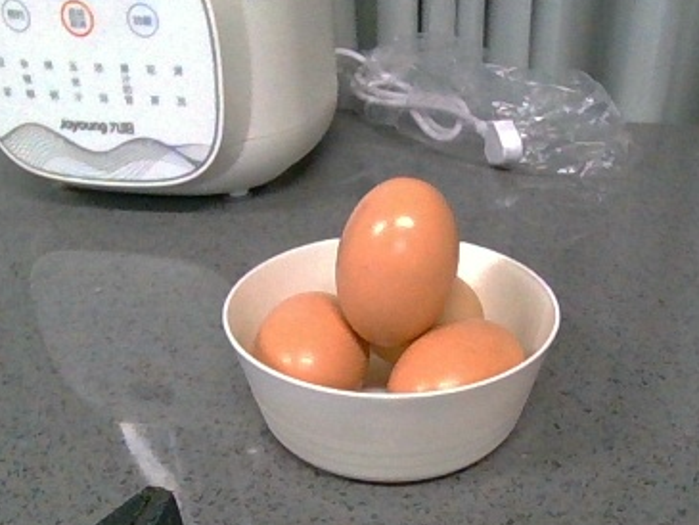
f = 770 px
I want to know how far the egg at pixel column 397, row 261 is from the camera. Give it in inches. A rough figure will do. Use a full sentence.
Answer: The distance between the lens and the egg at pixel column 397, row 261 is 10 inches.
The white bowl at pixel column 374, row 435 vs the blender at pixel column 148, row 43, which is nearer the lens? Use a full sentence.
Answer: The nearer to the camera, of the white bowl at pixel column 374, row 435 and the blender at pixel column 148, row 43, is the white bowl.
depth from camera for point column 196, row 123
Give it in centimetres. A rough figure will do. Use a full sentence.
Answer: In this image, the depth of point column 196, row 123 is roughly 45 centimetres.
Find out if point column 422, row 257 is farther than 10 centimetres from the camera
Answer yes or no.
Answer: yes
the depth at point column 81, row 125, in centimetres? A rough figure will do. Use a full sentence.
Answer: From the viewpoint of this photo, point column 81, row 125 is 46 centimetres away.
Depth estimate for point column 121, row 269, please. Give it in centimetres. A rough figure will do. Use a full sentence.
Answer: The camera is separated from point column 121, row 269 by 42 centimetres.
